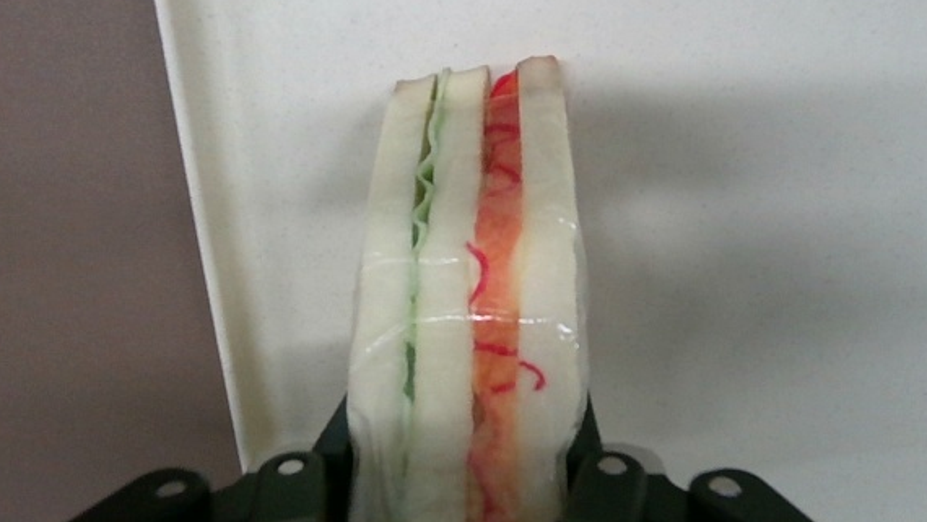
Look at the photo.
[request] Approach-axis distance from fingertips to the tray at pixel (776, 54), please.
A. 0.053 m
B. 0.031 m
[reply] B.
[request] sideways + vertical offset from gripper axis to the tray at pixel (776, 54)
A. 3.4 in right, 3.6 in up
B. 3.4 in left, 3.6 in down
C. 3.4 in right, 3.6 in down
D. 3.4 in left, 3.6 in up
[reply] A.
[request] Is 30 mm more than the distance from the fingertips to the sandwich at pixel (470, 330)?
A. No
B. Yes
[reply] A.
